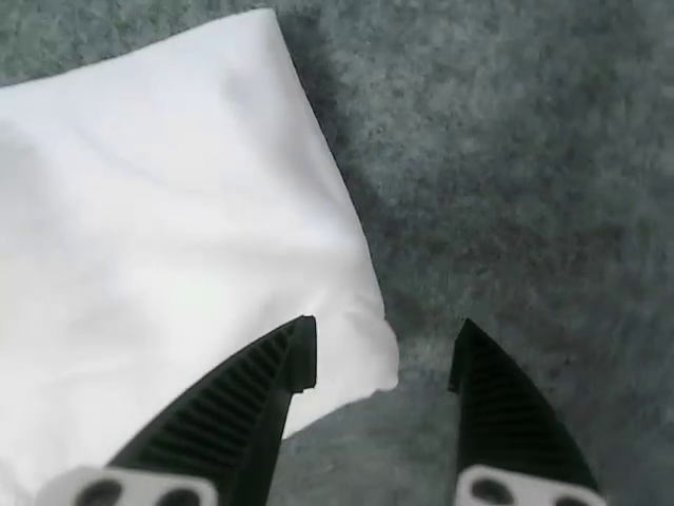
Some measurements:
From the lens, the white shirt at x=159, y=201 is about 0.172 meters away.
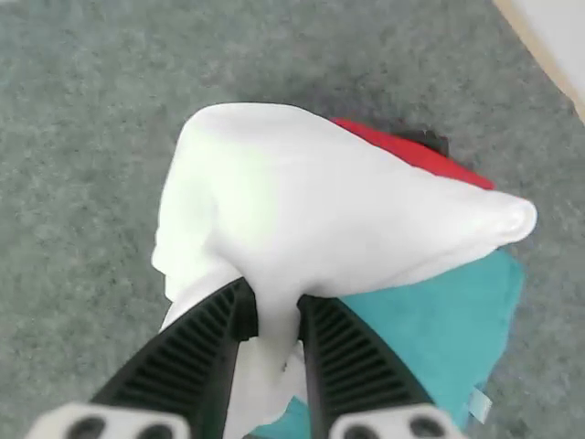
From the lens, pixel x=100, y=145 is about 0.322 meters away.
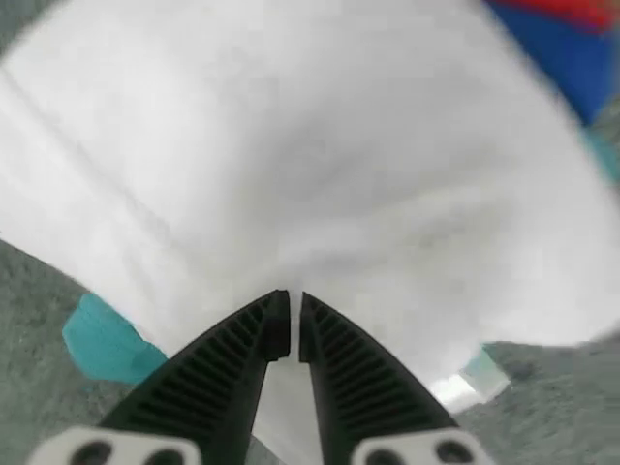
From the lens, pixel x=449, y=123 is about 0.176 meters away.
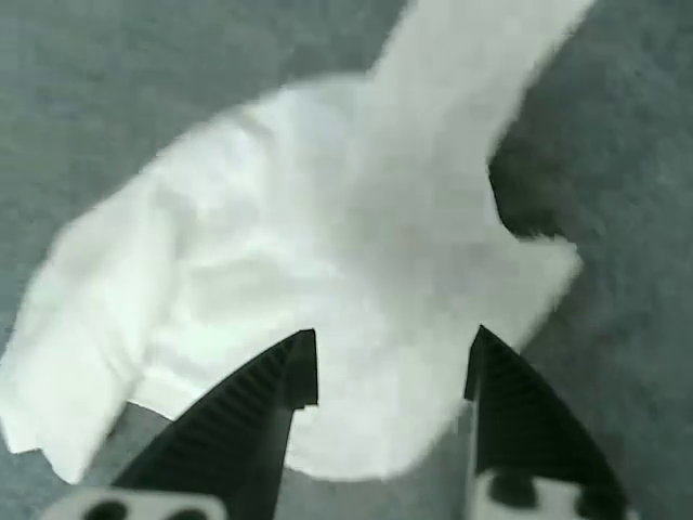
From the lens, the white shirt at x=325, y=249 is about 0.253 meters away.
